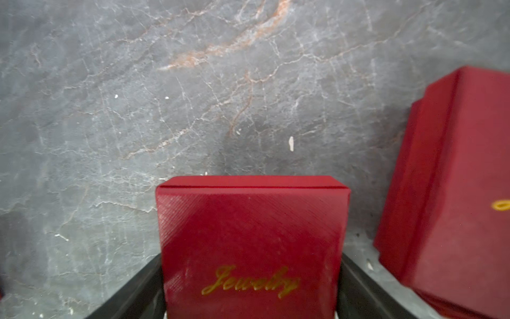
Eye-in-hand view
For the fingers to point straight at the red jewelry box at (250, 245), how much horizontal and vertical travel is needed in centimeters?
left 0.0 cm, up 2.5 cm

